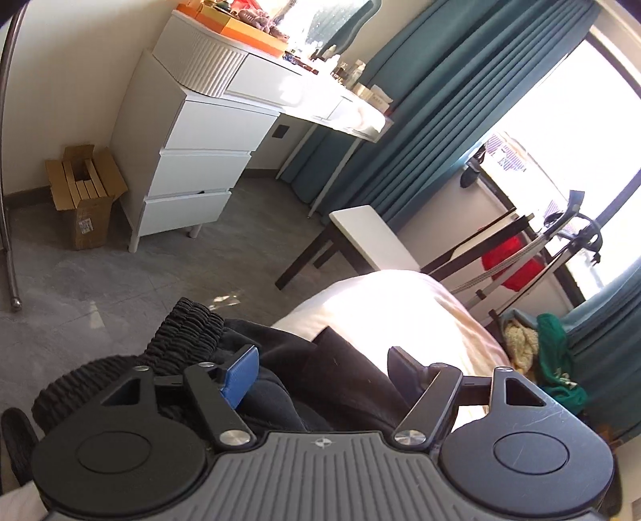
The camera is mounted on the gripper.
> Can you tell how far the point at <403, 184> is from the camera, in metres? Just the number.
1.599
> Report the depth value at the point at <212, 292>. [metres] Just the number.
1.093
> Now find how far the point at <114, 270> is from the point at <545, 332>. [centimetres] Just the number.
198.0
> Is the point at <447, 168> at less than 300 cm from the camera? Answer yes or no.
Yes
